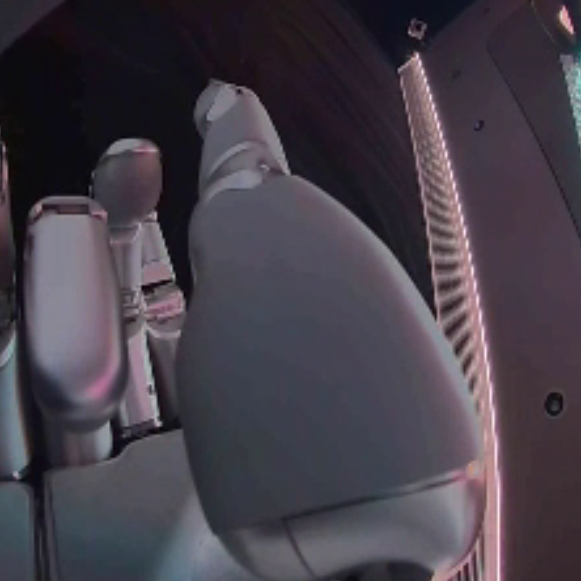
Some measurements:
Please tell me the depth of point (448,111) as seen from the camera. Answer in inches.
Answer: It's about 90.2 inches away.
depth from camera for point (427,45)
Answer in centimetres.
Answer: I'd estimate 262.8 centimetres.
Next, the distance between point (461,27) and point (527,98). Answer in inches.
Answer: About 38.2 inches.
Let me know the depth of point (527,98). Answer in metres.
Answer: It's 1.784 metres away.
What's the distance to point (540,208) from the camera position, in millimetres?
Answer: Roughly 1585 millimetres from the viewpoint.
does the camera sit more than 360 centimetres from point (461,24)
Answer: No.
